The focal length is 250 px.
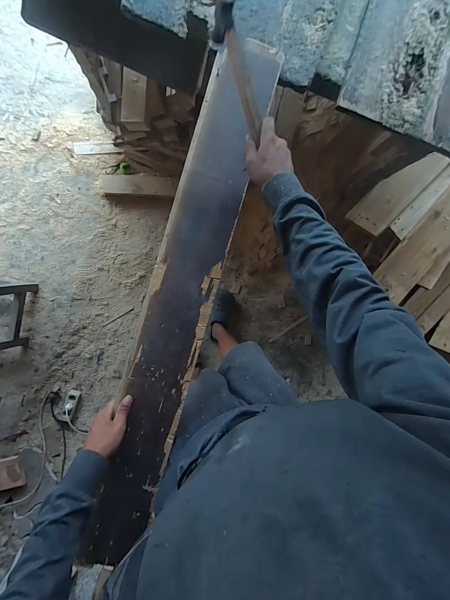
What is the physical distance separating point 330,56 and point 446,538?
87.5 centimetres

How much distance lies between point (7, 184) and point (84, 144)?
1.459 ft

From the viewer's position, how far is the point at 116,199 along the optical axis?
4.498ft

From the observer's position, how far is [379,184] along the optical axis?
993 mm

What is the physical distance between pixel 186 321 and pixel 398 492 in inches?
16.55

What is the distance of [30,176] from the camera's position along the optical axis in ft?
4.338

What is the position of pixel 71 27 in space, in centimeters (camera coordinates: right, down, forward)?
(-37.9, -67.1, 62.4)

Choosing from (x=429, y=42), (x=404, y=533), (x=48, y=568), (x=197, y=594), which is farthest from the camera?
(x=429, y=42)

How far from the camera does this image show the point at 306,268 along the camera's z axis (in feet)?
1.291

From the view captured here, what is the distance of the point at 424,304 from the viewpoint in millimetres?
1291

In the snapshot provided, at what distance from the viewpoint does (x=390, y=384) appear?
0.250 meters

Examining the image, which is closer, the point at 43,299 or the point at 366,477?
the point at 366,477

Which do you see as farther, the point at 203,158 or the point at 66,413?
the point at 66,413

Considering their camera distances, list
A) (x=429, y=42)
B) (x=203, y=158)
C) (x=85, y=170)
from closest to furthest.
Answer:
(x=203, y=158), (x=429, y=42), (x=85, y=170)

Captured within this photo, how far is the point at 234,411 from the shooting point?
18.93 inches

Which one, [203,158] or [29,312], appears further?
[29,312]

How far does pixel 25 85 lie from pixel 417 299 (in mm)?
2306

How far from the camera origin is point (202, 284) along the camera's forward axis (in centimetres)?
54.2

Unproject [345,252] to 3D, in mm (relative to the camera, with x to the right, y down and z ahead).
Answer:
(179, -71, 376)

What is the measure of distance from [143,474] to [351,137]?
1324 millimetres

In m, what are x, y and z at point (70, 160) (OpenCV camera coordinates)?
(-0.817, -0.735, 1.339)

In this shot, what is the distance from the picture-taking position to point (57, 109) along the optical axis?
4.345 feet

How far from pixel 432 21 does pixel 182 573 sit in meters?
1.142
